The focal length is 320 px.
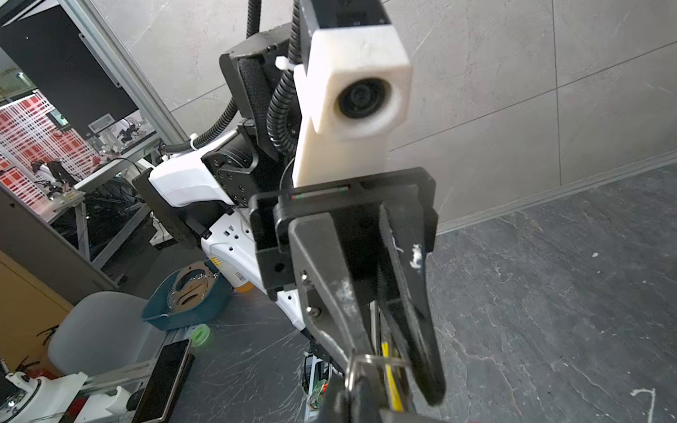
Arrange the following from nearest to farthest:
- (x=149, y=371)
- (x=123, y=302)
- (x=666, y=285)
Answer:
1. (x=666, y=285)
2. (x=149, y=371)
3. (x=123, y=302)

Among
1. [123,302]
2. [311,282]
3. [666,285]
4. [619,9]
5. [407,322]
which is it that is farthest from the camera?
[123,302]

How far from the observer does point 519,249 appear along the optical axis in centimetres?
58.0

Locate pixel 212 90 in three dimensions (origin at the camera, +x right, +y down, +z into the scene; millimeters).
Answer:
(-249, -225, 643)

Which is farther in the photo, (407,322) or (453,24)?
(453,24)

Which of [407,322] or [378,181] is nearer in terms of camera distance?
[407,322]

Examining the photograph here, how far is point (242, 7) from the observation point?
22.02 inches

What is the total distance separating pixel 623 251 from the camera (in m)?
0.49

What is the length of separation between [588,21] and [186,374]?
3.296ft

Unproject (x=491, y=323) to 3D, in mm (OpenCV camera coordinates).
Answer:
(246, 168, 506)

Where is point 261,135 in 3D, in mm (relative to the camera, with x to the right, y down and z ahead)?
(-53, -49, 221)

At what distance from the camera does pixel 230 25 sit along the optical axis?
1.889 ft

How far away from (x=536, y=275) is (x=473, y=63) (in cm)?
37.2

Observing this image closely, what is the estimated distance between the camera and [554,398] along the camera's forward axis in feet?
1.31

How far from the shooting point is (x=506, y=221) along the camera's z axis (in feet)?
2.11

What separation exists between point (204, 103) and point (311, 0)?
619 mm

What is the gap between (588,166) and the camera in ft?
2.22

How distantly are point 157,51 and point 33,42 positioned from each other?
277 millimetres

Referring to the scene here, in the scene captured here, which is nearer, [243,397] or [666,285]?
[666,285]

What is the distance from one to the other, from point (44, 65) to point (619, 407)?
1.10 m

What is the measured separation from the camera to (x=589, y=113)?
0.62m

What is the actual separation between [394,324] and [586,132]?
0.73 m

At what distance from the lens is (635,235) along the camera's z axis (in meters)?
0.50
